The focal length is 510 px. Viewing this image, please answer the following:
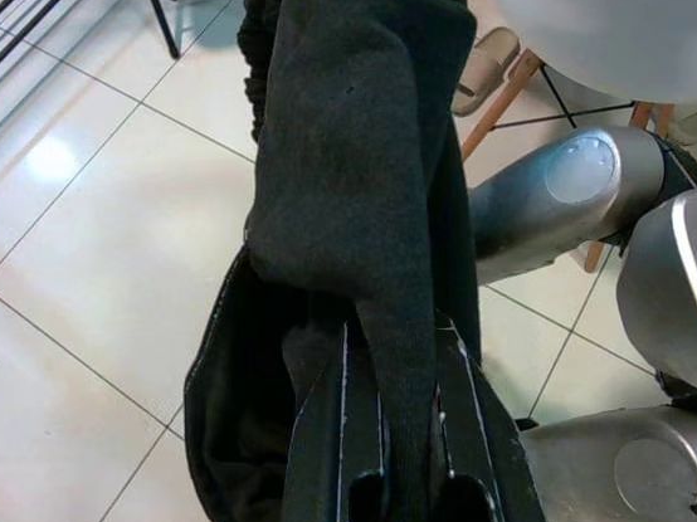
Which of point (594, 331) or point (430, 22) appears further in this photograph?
point (594, 331)

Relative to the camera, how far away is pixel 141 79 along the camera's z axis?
46.32 inches

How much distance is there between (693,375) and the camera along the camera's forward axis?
0.303 m

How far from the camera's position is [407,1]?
106 mm

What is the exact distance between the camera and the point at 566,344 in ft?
2.926

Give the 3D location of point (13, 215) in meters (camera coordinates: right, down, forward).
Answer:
(-0.708, -0.096, 1.080)

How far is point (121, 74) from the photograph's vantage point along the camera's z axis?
1.189m

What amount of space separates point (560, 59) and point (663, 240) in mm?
406

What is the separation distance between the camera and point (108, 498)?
0.850 metres

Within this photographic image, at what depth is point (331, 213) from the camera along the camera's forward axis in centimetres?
8.8

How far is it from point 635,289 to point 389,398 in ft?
1.053

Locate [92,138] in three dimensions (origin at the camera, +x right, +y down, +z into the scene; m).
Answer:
(-0.570, -0.272, 1.138)

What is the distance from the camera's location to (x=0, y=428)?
2.960 ft

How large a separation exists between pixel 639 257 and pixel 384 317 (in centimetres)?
31.0

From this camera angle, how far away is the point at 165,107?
1.137m

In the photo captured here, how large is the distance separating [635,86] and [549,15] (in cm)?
13.1

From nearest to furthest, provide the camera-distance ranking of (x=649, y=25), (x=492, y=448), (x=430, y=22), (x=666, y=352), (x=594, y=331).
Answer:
(x=492, y=448)
(x=430, y=22)
(x=666, y=352)
(x=649, y=25)
(x=594, y=331)

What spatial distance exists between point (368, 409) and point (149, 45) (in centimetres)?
134.6

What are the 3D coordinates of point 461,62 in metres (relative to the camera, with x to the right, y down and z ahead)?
(0.029, -0.050, 0.129)

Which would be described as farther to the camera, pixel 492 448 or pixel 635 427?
pixel 635 427

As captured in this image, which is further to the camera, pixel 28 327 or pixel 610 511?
pixel 28 327

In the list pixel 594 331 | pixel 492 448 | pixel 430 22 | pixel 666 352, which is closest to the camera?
pixel 492 448

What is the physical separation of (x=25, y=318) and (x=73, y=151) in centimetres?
38.3
